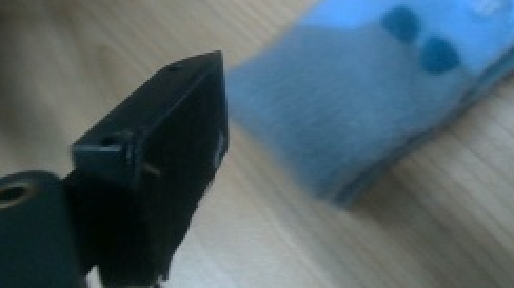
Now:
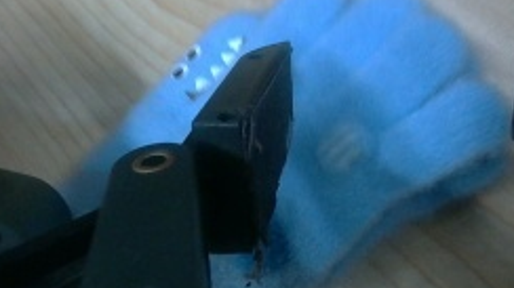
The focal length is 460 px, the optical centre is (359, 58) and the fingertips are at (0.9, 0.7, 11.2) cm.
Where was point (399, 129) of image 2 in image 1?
out of view
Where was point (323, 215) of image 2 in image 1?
[479, 35]
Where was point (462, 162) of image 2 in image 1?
out of view
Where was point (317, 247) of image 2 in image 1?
[475, 52]
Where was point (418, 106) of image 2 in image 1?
out of view
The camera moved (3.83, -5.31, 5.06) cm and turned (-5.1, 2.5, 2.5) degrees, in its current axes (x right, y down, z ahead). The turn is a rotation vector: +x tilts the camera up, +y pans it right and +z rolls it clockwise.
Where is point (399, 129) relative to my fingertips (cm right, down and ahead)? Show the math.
In image 1: out of view, so can't triangulate
Estimated depth ≈ 11.0 cm
Right of the camera = (x - centre x) * depth / focal length = (399 - 359) * 11.0 / 460 = 1.0 cm
Down from the camera = (y - centre y) * depth / focal length = (129 - 58) * 11.0 / 460 = 1.7 cm
Offset = (right, down, depth) - fingertips = (1.0, 1.7, 11.0) - (0.9, 0.7, 11.2) = (0.1, 1.0, -0.2) cm
Between the fingers? yes
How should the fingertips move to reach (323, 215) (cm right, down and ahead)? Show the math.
In image 1: (479, 35)
Lens distortion: small
With the camera's turn undone = (479, 35) rotated by (5.1, -2.5, -2.5) degrees = (457, -11)
Disparity in y = -11 - 215 = -226 px
Pixels from centre = -11 - 58 = -69 px
Depth = (focal length * move down - pixels from centre * move ahead) / disparity = (460 * (-5.31) - (-69) * 5.06) / (-226) = (-2442.6 - (-349.14)) / (-226) = -2093.46 / (-226) = 9.3 cm
Right of the camera = (x - centre x) * depth / focal length = (323 - 359) * 9.3 / 460 = -0.7 cm
Down from the camera = (y - centre y) * depth / focal length = (215 - 58) * 9.3 / 460 = 3.2 cm
Offset = (right, down, depth) - fingertips = (-0.7, 3.2, 9.3) - (0.9, 0.7, 11.2) = (-1.6, 2.5, -1.9) cm
Between the fingers? no
